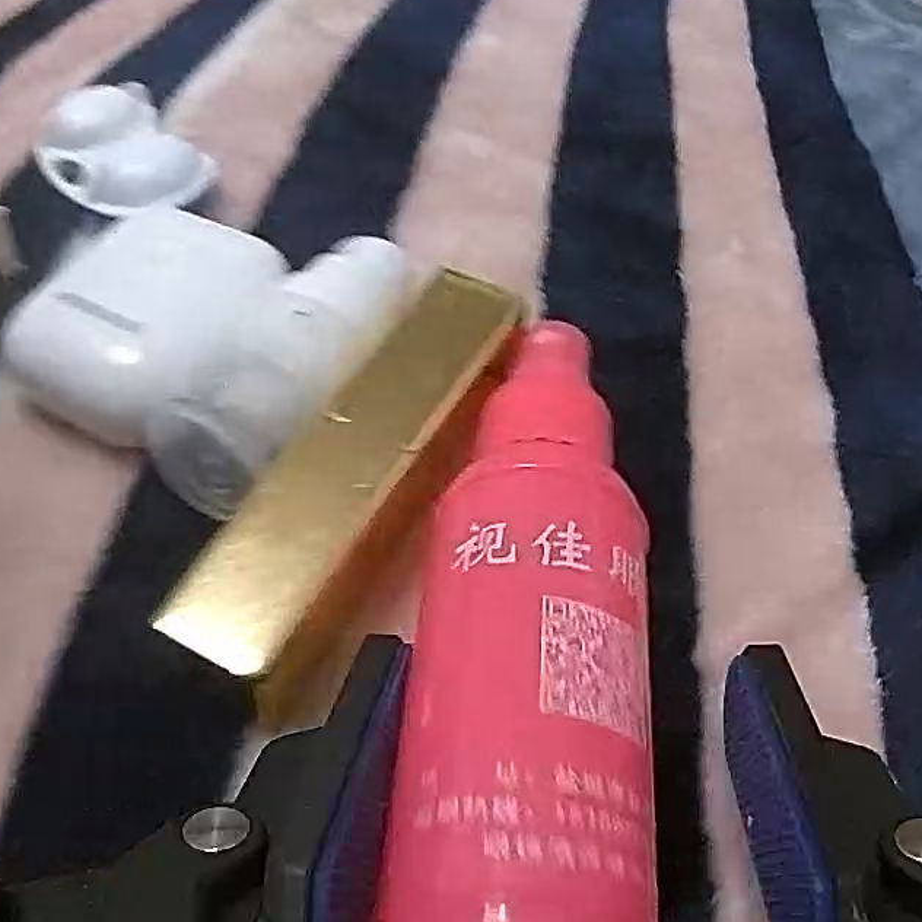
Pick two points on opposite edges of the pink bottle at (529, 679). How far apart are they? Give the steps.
True size: about 2.9 cm
Edges: (411, 663), (649, 696)
Size in the image = sqrt((649 - 411)^2 + (696 - 663)^2) = 240 px
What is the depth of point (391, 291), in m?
0.162
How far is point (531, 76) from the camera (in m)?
0.254
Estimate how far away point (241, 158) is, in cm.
20.5
